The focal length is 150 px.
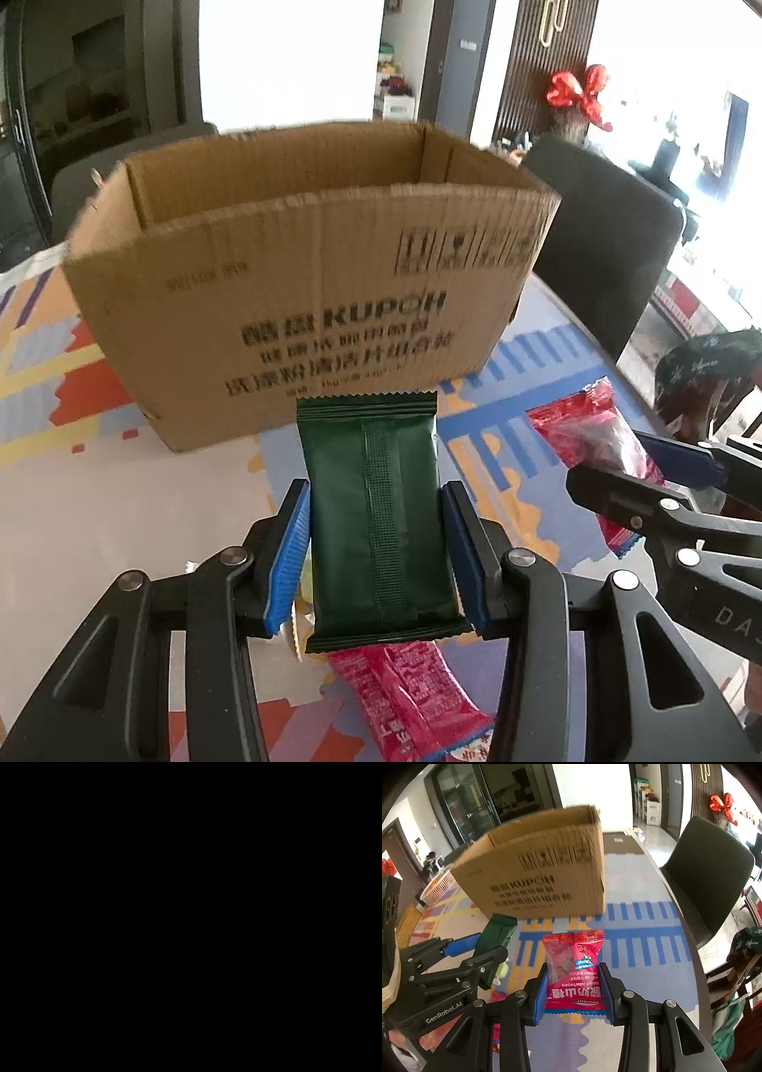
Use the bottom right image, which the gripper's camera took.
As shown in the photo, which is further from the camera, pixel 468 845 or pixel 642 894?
pixel 468 845

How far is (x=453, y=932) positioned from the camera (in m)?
0.294

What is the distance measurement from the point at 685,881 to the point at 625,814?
2.943 feet

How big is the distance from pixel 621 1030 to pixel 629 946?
11.8 cm

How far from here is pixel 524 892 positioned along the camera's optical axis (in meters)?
0.198

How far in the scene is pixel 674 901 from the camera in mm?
228

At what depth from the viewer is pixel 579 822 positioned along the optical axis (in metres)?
0.223

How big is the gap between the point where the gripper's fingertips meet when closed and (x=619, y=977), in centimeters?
8.2

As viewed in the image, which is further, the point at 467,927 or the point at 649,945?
the point at 467,927

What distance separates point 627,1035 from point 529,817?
32.8 centimetres

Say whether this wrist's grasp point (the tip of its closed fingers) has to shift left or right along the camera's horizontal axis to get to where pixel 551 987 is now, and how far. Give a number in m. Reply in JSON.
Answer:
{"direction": "left", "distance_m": 0.018}

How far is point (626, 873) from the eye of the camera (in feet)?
0.967

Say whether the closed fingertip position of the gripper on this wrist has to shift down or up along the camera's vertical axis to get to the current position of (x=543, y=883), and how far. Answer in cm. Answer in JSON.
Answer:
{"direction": "up", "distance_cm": 9.4}

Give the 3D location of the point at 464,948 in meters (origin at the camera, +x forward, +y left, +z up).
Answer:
(0.139, 0.131, -0.025)

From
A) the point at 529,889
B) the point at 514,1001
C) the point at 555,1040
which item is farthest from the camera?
the point at 529,889

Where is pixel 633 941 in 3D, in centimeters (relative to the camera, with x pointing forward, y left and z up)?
(20.4, -8.7, -2.1)

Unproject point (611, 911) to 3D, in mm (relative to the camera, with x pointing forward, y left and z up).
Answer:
(242, -64, 27)

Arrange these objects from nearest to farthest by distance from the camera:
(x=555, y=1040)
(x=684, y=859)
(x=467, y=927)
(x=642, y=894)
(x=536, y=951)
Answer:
(x=555, y=1040) < (x=536, y=951) < (x=642, y=894) < (x=467, y=927) < (x=684, y=859)

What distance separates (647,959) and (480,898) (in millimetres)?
282

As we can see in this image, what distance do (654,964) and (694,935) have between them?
1.346ft

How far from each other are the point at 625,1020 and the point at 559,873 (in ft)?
0.528

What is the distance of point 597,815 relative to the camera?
13.9 centimetres

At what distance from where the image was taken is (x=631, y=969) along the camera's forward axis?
18.1 centimetres

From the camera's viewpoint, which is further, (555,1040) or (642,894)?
(642,894)

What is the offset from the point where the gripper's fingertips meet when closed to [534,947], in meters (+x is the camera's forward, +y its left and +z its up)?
(0.098, 0.064, 0.003)

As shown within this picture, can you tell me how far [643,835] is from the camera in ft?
4.868

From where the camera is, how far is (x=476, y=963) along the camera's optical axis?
10.5cm
